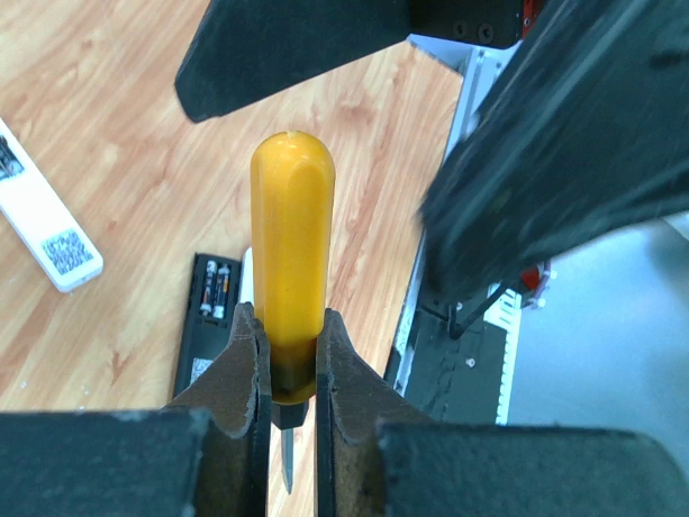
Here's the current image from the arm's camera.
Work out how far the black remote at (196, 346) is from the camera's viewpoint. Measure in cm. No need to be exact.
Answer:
I'd say 35 centimeters.
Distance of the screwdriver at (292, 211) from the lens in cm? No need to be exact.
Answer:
Depth: 10 centimeters.
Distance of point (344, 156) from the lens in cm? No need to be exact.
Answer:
It's 51 centimeters away.
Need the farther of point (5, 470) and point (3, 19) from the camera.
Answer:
Farther: point (3, 19)
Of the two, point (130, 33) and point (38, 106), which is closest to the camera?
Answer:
Pretty sure it's point (38, 106).
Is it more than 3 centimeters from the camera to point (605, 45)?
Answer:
yes
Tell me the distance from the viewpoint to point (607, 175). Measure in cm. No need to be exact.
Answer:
It's 6 centimeters away.
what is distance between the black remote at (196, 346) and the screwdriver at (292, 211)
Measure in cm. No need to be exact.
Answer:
Around 28 centimeters.
